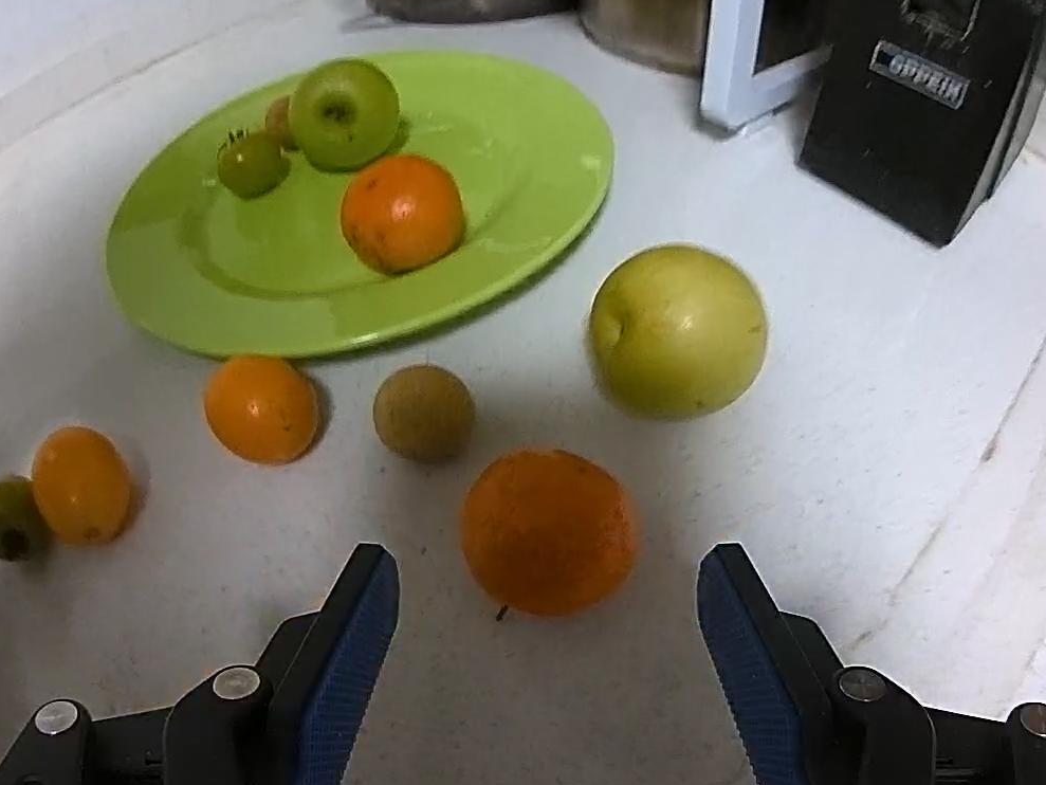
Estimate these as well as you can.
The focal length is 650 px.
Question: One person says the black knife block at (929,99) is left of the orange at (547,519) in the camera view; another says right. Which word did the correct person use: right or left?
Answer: right

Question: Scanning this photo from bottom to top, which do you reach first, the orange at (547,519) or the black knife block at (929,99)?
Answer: the orange

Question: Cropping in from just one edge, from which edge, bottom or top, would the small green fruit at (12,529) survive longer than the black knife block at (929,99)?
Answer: top

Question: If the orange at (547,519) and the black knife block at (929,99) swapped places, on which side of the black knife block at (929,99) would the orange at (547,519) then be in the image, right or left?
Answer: right

